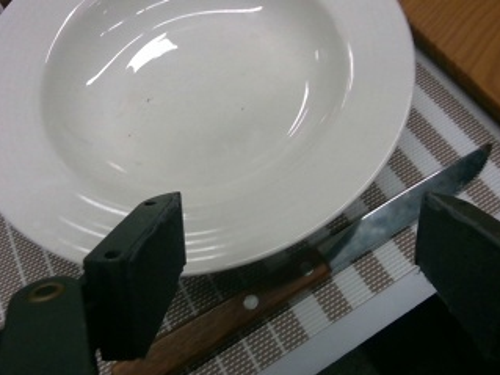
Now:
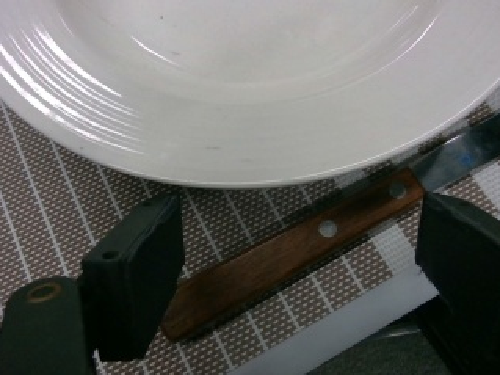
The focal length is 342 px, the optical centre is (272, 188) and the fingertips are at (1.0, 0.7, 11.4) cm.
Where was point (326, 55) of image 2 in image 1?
[254, 163]
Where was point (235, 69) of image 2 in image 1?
[184, 177]
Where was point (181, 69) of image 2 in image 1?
[142, 179]
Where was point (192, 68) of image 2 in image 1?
[150, 176]
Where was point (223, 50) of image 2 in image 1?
[175, 161]
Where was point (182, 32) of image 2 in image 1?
[144, 146]
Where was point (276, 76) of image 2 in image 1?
[215, 182]
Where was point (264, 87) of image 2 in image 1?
[205, 192]
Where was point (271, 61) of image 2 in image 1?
[212, 169]
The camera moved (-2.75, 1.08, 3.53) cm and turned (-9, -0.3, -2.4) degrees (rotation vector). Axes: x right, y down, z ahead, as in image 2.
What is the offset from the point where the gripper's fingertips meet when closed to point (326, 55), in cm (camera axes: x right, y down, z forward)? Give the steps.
Match in image 1: (254, 163)
Lens distortion: small
Without the rotation = (254, 163) rotated by (9, 0.3, 2.4) degrees = (258, 107)
Disparity in x = 258 − 326 = -68 px
Pixels from centre = 258 − 272 = -14 px
Depth = (focal length × move right − pixels from centre × move ahead) / disparity = (342 × (-2.75) − (-14) × 3.53) / (-68) = (-940.5 − (-49.42)) / (-68) = -891.08 / (-68) = 13.1 cm
Right of the camera = (x − centre x) × depth / focal length = (326 − 272) × 13.1 / 342 = 2.1 cm
Down from the camera = (y − centre y) × depth / focal length = (55 − 188) × 13.1 / 342 = -5.1 cm
From the fingertips = (right, down, depth) − fingertips = (2.1, -5.1, 13.1) − (1.0, 0.7, 11.4) = (1.1, -5.8, 1.7) cm
Is that point where the fingertips would close? no
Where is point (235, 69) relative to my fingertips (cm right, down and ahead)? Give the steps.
Match in image 1: (184, 177)
Lens distortion: small
Without the rotation = (184, 177) rotated by (9, 0.3, 2.4) degrees = (186, 119)
Disparity in y = 119 − 69 = 50 px
Pixels from centre = 119 − 188 = -69 px
Depth = (focal length × move down − pixels from centre × move ahead) / disparity = (342 × 1.08 − (-69) × 3.53) / 50 = (369.36 − (-243.57)) / 50 = 612.93 / 50 = 12.3 cm
Right of the camera = (x − centre x) × depth / focal length = (235 − 272) × 12.3 / 342 = -1.3 cm
Down from the camera = (y − centre y) × depth / focal length = (69 − 188) × 12.3 / 342 = -4.3 cm
From the fingertips = (right, down, depth) − fingertips = (-1.3, -4.3, 12.3) − (1.0, 0.7, 11.4) = (-2.3, -5.0, 0.9) cm
Is that point where the fingertips would close? no
